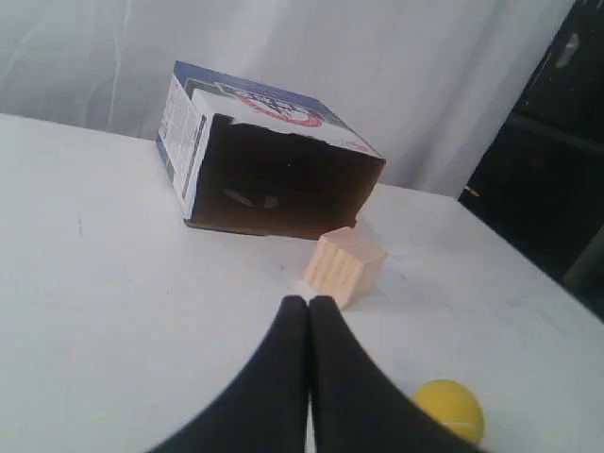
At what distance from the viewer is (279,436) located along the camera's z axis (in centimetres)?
6.2

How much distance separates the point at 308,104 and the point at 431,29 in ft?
1.008

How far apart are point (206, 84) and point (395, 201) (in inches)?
18.99

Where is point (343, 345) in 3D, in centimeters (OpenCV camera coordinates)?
(0.8, 2.7, 8.9)

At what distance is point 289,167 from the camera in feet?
1.799

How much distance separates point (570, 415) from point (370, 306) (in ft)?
0.765

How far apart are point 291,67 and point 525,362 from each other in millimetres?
563

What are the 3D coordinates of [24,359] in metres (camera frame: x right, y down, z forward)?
(-0.180, 0.100, 0.306)

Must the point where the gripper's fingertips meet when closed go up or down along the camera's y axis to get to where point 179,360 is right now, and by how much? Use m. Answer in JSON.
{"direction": "down", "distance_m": 0.086}

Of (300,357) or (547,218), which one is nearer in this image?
(300,357)

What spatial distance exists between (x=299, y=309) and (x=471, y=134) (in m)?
0.983

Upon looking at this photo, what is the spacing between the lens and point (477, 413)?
1.155 feet

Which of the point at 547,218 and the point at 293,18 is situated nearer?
the point at 293,18

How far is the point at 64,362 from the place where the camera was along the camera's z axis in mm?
315

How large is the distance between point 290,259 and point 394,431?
0.499 metres

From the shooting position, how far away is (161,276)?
438mm

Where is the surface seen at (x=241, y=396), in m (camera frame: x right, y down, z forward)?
(-0.009, 0.030, 0.073)

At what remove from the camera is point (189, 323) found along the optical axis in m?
0.395

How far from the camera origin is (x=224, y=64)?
0.764m

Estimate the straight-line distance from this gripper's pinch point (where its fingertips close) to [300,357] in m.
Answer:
0.034

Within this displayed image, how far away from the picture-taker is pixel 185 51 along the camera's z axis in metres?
0.735

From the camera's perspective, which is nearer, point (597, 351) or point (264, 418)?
point (264, 418)

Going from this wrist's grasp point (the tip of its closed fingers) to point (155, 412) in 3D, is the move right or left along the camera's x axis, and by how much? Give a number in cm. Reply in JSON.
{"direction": "left", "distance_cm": 9.7}

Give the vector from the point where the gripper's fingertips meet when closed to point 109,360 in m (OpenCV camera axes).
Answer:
(-0.136, 0.078, 0.211)

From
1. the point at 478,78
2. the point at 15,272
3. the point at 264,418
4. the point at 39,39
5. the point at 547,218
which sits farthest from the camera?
the point at 547,218

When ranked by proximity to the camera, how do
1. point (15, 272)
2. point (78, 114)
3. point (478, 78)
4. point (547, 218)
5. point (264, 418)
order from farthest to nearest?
point (547, 218) → point (478, 78) → point (78, 114) → point (15, 272) → point (264, 418)

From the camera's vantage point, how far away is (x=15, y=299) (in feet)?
1.138
